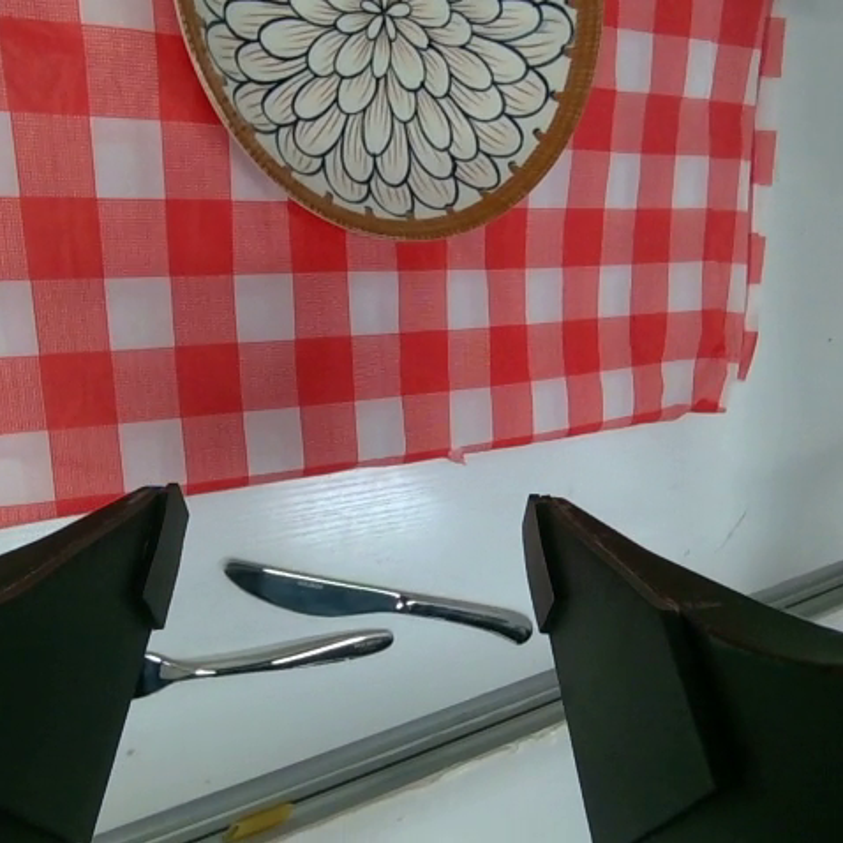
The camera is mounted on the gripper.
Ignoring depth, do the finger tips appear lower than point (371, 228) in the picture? yep
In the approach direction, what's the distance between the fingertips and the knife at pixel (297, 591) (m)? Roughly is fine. 0.09 metres
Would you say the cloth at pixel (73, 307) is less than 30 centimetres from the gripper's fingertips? yep
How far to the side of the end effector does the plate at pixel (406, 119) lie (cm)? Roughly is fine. right 2 centimetres
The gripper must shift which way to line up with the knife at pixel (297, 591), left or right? left
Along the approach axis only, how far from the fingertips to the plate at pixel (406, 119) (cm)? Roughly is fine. 25 centimetres
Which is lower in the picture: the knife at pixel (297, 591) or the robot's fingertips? the knife at pixel (297, 591)
